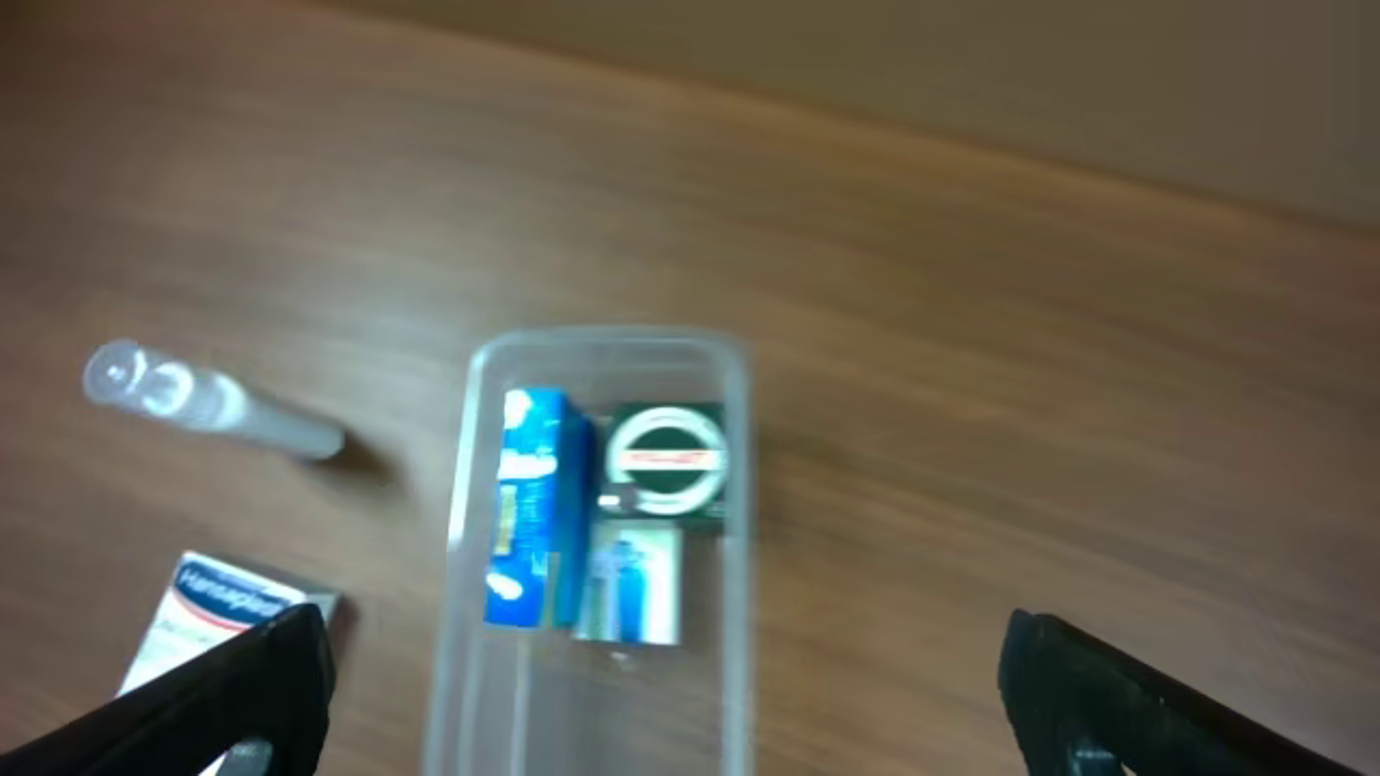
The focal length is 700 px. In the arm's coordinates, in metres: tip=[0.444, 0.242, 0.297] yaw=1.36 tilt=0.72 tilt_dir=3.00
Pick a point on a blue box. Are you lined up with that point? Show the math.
Blue box: at (540, 550)
Spot straight below the gripper: (718, 607)
Offset right in the picture ≈ -0.080 m
Offset up in the picture ≈ 0.026 m
Picture right, in the arm's axes = (cos(yaw), sin(yaw)) = (cos(1.36), sin(1.36)) = (0.209, 0.978)
Picture up, in the arm's axes = (-sin(yaw), cos(yaw)) = (-0.978, 0.209)
Move = offset right · picture right + offset up · picture up = -0.080 · (0.209, 0.978) + 0.026 · (-0.978, 0.209) = (-0.042, -0.073) m
Target = tip + move = (0.444, 0.242) + (-0.042, -0.073) = (0.402, 0.169) m
Distance to move = √((-0.042)² + (-0.073)²) = 0.084 m
Lined up (within 0.02 m)? 0.084 ≥ 0.02, so no
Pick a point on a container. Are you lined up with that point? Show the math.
Container: at (553, 703)
Spot straight below the gripper: (718, 607)
Offset right in the picture ≈ -0.090 m
Offset up in the picture ≈ -0.052 m
Picture right, in the arm's axes = (cos(yaw), sin(yaw)) = (cos(1.36), sin(1.36)) = (0.209, 0.978)
Picture up, in the arm's axes = (-sin(yaw), cos(yaw)) = (-0.978, 0.209)
Move = offset right · picture right + offset up · picture up = -0.090 · (0.209, 0.978) + (-0.052) · (-0.978, 0.209) = (0.032, -0.099) m
Target = tip + move = (0.444, 0.242) + (0.032, -0.099) = (0.476, 0.143) m
Distance to move = √(0.032² + (-0.099)²) = 0.104 m
Lined up (within 0.02 m)? 0.104 ≥ 0.02, so no
